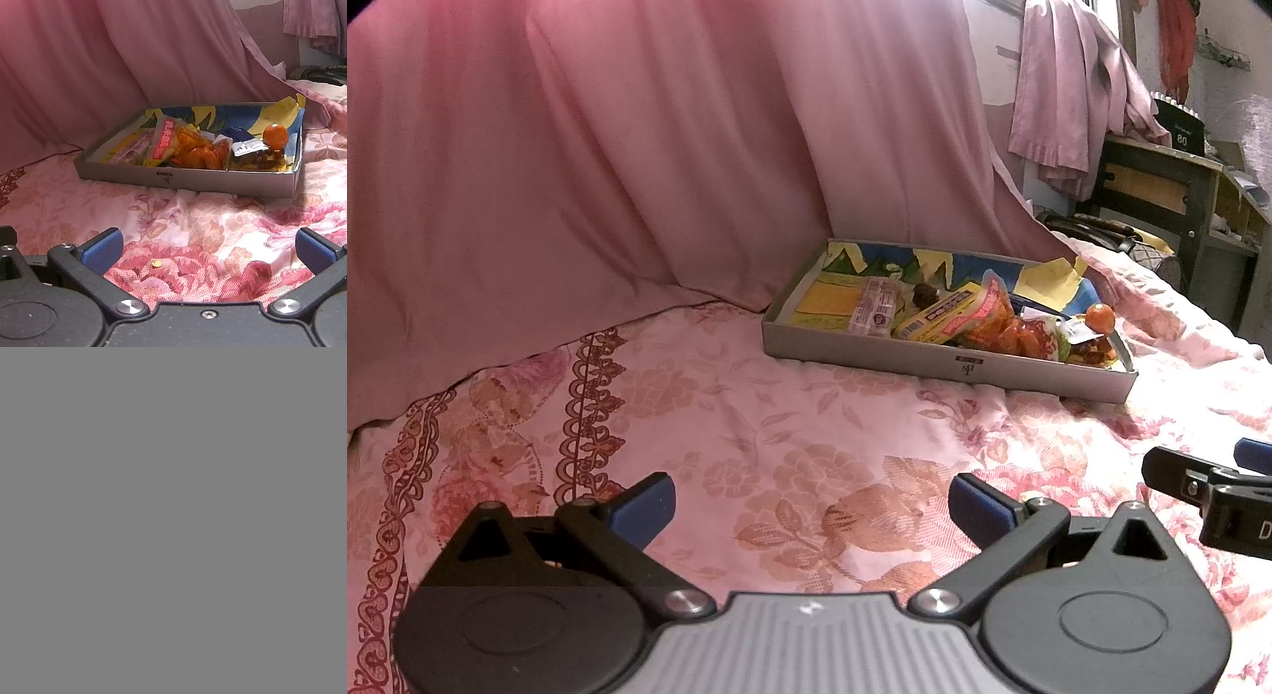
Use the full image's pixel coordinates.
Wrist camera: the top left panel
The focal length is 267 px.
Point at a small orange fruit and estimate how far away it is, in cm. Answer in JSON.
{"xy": [275, 135], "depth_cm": 32.7}
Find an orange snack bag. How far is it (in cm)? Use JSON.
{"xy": [192, 148], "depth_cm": 35.7}
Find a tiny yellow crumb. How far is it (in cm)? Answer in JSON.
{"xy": [156, 264], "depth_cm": 24.7}
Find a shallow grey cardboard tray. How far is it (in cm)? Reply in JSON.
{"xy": [192, 177], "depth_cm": 33.8}
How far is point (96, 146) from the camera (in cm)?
46.7
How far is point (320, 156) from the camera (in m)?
0.387
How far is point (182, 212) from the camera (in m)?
0.312
